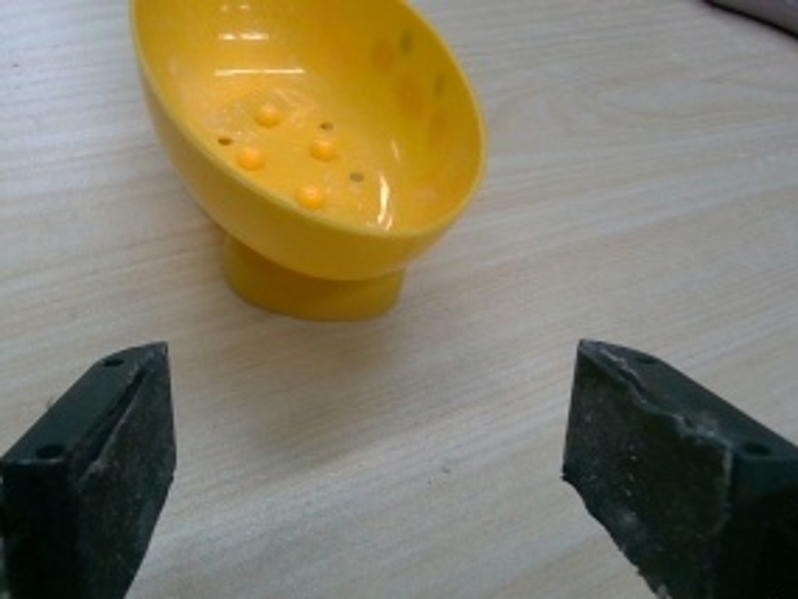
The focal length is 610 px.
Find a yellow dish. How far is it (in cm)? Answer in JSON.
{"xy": [315, 104], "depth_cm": 18.2}
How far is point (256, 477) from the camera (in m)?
0.141
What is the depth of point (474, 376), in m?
0.168
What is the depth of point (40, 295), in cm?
16.1
